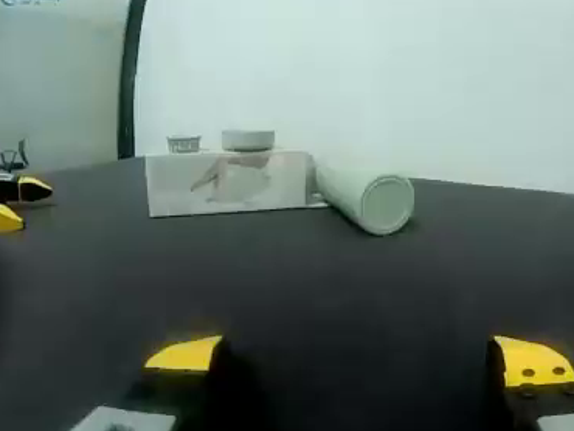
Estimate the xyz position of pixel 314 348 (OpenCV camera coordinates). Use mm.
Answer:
(10, 60, 140)

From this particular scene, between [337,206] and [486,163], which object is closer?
[337,206]

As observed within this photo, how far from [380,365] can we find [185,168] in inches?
10.81

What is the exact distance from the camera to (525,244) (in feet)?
0.781

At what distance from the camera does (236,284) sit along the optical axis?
0.660 ft

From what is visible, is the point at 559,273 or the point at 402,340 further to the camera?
the point at 559,273

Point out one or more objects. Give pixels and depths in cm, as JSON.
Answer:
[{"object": "white box", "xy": [228, 183], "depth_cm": 34.7}, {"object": "black table", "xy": [380, 301], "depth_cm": 17.5}, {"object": "smaller cap", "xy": [185, 144], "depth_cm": 32.9}, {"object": "lid", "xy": [247, 141], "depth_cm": 33.7}]

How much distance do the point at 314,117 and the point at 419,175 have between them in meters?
0.256

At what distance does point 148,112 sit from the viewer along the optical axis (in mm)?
976

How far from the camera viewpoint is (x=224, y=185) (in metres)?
0.346

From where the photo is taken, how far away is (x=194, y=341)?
11.4 centimetres

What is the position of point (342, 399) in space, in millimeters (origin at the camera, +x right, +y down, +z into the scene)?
(17, 69, 108)

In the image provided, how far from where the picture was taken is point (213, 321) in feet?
0.530

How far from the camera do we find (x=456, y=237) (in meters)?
0.267

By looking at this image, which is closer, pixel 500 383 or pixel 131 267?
pixel 500 383

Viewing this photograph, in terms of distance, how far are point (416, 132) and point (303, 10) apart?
377 millimetres

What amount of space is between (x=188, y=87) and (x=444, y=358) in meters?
0.915

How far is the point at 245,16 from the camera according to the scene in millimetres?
706
